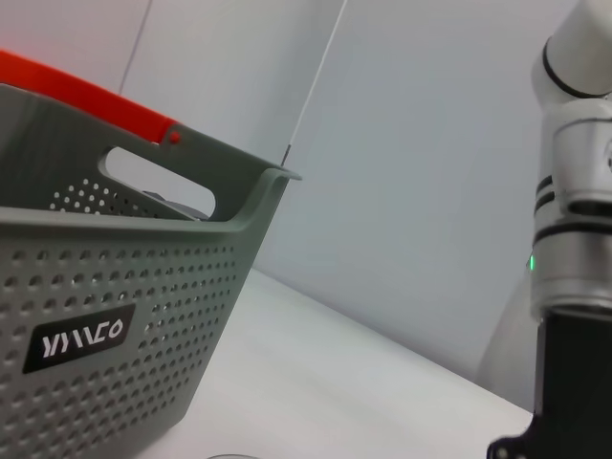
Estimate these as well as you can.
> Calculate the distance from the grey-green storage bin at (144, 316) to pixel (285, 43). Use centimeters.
59.5
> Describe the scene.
A grey-green perforated basket with a red handle stands on a white surface at the left. Part of a white and black robot arm is visible on the right, with a small green light on it. Behind them is a plain pale grey wall or panel.
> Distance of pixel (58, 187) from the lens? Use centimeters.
47.8
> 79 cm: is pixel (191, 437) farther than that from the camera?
No.
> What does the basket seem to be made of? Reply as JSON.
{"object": "basket", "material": "plastic"}
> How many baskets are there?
There is one basket.
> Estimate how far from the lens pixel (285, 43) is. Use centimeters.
79.7
